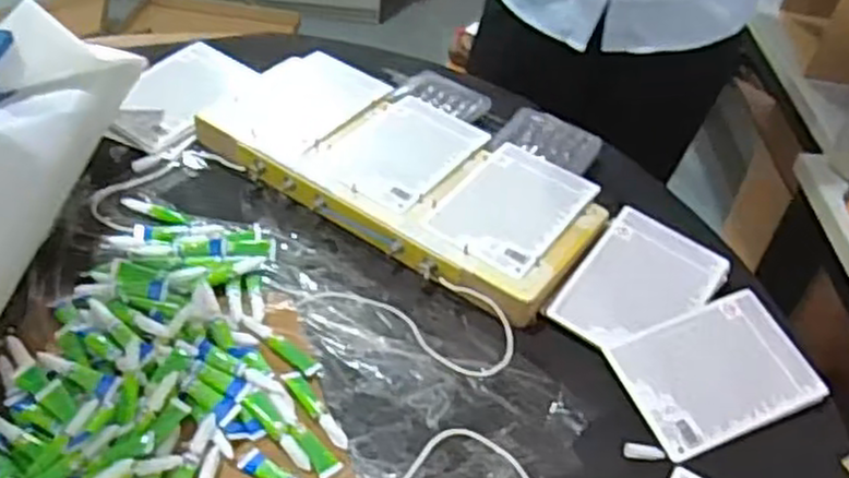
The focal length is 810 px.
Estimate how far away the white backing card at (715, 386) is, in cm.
71.6
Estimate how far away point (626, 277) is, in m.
0.768
